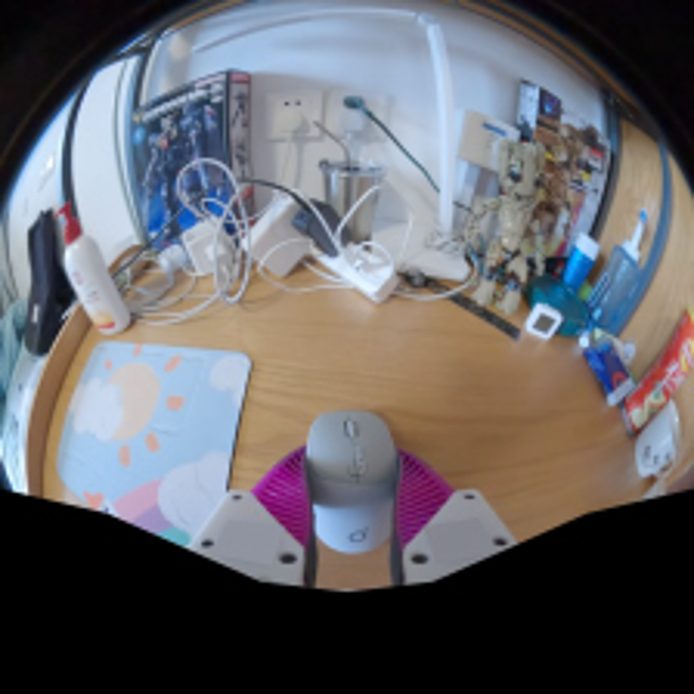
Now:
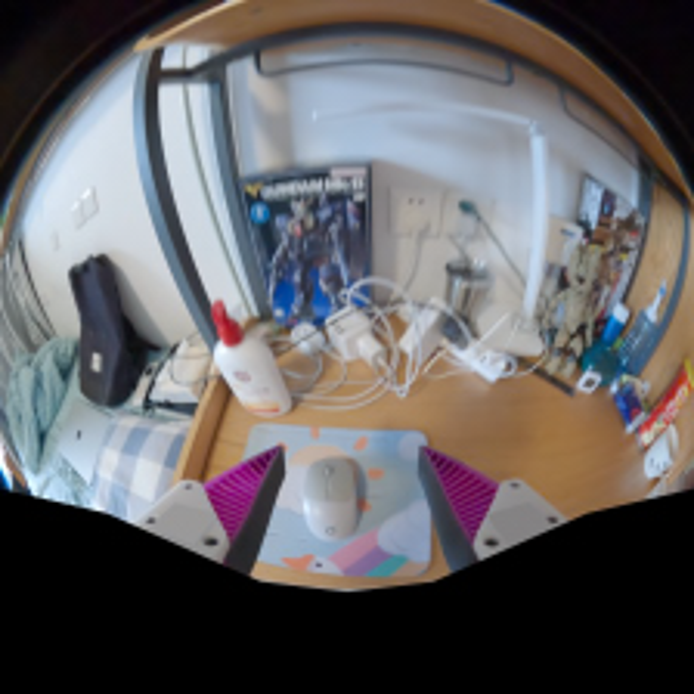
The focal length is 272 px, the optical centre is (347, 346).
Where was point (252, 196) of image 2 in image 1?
[136, 123]
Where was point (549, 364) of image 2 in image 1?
[478, 290]
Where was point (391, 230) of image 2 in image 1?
[268, 137]
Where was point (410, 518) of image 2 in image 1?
[200, 476]
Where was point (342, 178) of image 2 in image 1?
[203, 87]
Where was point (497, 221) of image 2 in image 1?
[397, 121]
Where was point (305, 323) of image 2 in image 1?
[174, 244]
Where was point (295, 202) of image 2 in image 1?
[164, 118]
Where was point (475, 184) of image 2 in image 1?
[366, 82]
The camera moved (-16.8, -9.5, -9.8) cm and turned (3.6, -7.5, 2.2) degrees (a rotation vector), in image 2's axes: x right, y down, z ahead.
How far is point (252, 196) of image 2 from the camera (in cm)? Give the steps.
Match in image 1: (136, 123)
Lens distortion: too large to triangulate
Depth by eye ≈ 33.4 cm
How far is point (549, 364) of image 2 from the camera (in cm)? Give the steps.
Match in image 1: (478, 290)
Lens distortion: too large to triangulate
Depth by eye ≈ 40.3 cm
